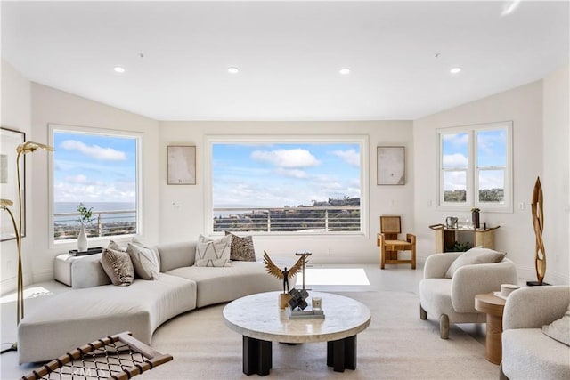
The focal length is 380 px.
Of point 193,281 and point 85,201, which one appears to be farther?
point 85,201

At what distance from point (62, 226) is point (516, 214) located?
22.6ft

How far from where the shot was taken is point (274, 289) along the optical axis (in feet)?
14.9

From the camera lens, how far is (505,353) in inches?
93.2

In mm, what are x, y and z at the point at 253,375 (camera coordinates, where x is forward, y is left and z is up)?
(2652, 219, -1292)

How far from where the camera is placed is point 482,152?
620 cm

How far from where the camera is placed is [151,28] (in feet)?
12.3

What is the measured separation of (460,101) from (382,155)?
1.56 m

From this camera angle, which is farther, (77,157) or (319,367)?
(77,157)

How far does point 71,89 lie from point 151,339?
4.11 meters

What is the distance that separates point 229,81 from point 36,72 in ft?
8.31

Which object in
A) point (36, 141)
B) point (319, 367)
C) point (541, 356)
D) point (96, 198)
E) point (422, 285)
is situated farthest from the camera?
point (96, 198)

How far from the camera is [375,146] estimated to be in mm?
7012

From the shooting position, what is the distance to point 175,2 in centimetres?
331

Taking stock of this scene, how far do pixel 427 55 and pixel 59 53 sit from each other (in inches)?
167

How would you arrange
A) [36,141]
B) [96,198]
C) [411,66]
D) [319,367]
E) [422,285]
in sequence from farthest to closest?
[96,198] > [36,141] > [411,66] > [422,285] > [319,367]

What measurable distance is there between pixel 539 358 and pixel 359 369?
44.7 inches

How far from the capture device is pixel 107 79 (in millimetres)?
5145

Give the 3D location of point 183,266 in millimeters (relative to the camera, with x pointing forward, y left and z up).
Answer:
(4656, 1243, -933)

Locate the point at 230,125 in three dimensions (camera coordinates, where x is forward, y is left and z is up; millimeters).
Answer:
(7074, 1014, 1204)

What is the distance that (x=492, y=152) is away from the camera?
6.08 m

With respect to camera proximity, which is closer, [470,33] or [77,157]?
[470,33]

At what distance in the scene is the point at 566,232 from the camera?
190 inches
